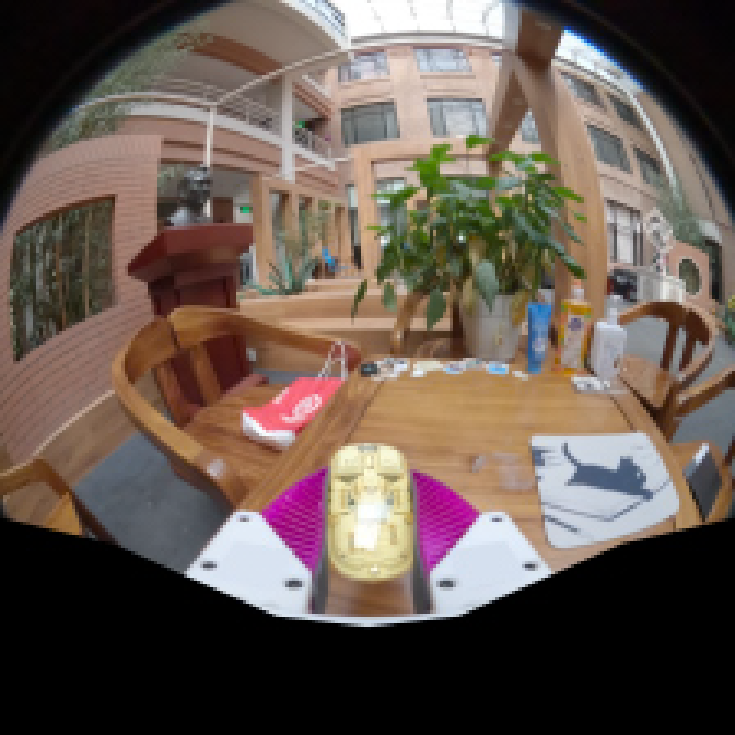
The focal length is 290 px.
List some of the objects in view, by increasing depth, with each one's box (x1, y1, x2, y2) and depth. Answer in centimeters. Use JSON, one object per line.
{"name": "orange bottle", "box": [555, 279, 594, 374], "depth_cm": 50.7}
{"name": "blue tube", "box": [528, 302, 551, 374], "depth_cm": 53.8}
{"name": "red tote bag", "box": [243, 341, 348, 450], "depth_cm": 67.9}
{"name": "wooden chair", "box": [112, 305, 338, 509], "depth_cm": 69.5}
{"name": "green potted plant", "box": [371, 144, 584, 361], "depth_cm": 97.0}
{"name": "bronze bust", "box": [167, 164, 210, 226], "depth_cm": 113.8}
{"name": "dark red wooden pedestal", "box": [128, 223, 259, 407], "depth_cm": 118.4}

